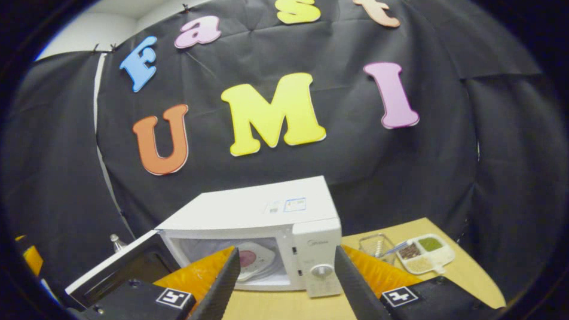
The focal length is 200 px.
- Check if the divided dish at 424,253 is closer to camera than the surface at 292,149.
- yes
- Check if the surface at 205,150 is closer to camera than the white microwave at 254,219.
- no
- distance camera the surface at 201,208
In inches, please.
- It's about 19 in away.
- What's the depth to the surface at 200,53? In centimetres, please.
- 65 cm, roughly.
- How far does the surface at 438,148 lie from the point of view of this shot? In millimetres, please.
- Approximately 623 mm.
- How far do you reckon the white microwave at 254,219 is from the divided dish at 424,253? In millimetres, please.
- I'd say 480 mm.
